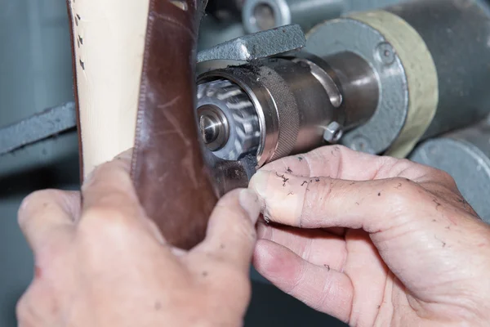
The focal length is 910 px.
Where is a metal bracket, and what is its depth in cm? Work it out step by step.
Pixel: (256, 45)
Opposite edges: (198, 57), (304, 35)
Span in pixels = sqrt((304 - 198)^2 + (57 - 35)^2) = 108 px
Physical span ≈ 4.6 cm
Distance from the camera = focal length * physical span / span in pixels = 910 * 4.6 / 108 = 38.8 cm
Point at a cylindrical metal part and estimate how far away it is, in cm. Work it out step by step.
Pixel: (282, 104)
Opposite edges: (201, 76), (341, 123)
Span in pixels = sqrt((341 - 201)^2 + (123 - 76)^2) = 148 px
Physical span ≈ 6.3 cm
Distance from the camera = focal length * physical span / span in pixels = 910 * 6.3 / 148 = 38.7 cm
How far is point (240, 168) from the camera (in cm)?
36.5
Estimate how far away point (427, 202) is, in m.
0.361
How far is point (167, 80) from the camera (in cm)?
32.5
